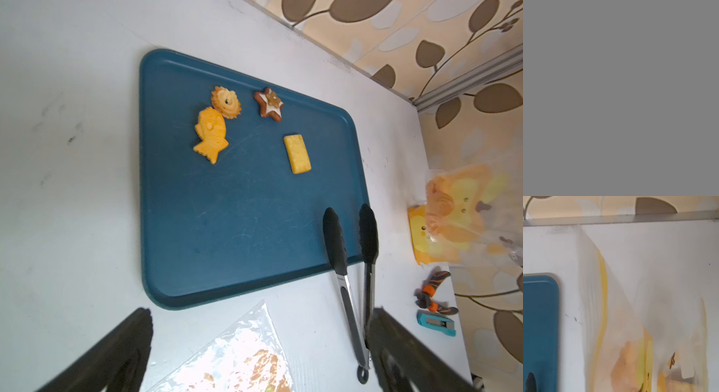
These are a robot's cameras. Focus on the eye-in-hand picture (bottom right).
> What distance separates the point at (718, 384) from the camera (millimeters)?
324 millimeters
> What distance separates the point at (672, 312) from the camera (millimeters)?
364 millimeters
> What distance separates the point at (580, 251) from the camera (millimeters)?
405 millimeters
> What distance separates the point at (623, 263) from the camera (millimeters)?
401 millimeters
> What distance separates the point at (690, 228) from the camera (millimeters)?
452 millimeters
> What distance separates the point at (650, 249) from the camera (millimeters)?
422 millimeters
